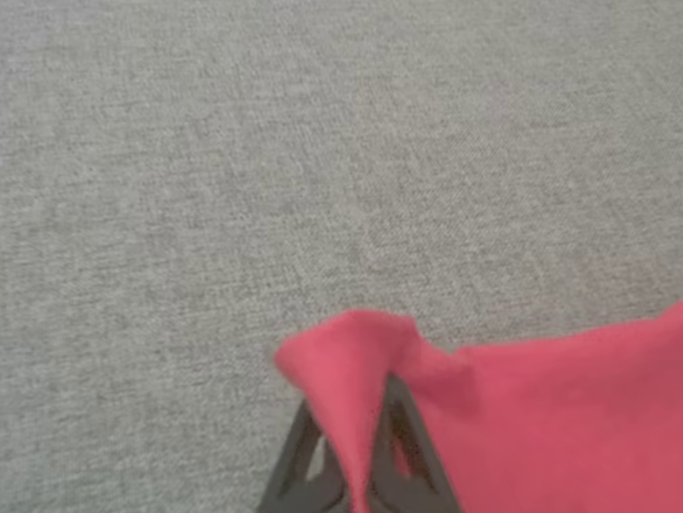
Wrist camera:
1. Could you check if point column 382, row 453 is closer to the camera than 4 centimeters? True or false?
False.
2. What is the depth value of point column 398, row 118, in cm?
About 18.3 centimeters.
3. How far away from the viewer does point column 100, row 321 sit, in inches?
About 5.3 inches.
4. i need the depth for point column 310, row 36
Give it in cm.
About 20.7 centimeters.
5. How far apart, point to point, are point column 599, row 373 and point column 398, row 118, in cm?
About 8.7 centimeters.
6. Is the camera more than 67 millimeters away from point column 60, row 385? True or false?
True.
